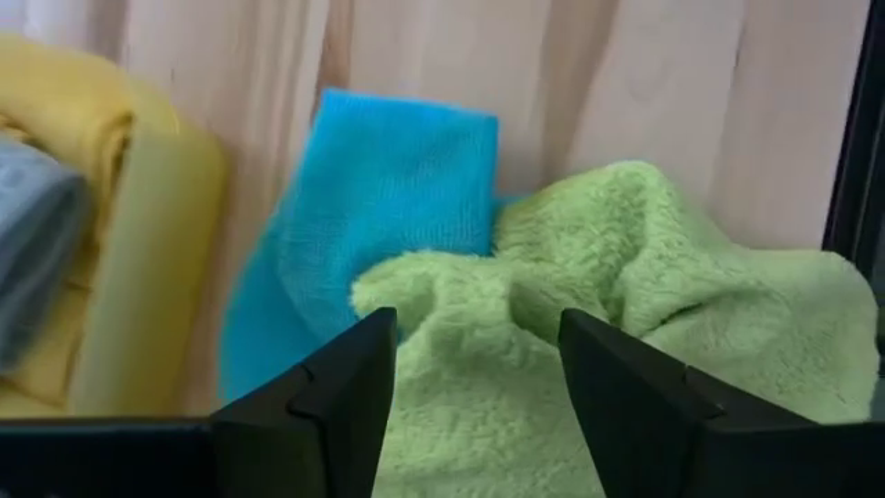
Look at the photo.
Estimate how far the grey towel at (44, 192) sits to the left or right of the gripper tips.
Options: left 11.6 cm | right 11.6 cm

left 11.6 cm

In camera terms, does the TCP go up or down to point at the light blue towel at (389, 194)?
Options: up | down

up

Gripper needs to go left or right to reach the light blue towel at (389, 194)?
Options: left | right

left

Ignoring left-right and up-down, how far ahead of the fingers along the approach axis is the grey towel at (44, 192)?

1.8 cm

How much distance separates the camera from the light blue towel at (389, 194)?
Options: 31.1 cm | 14.4 cm | 145.1 cm | 67.2 cm

14.4 cm

